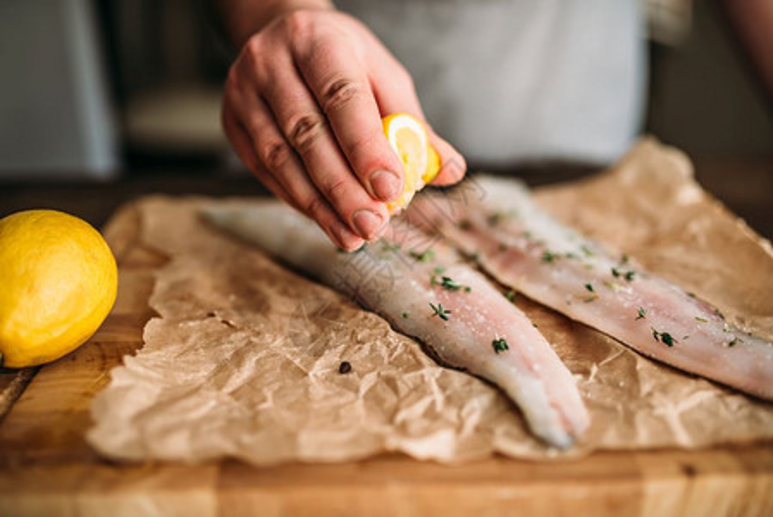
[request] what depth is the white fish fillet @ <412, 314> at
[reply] 546 millimetres
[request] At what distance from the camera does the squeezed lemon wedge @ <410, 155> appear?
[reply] 525 millimetres
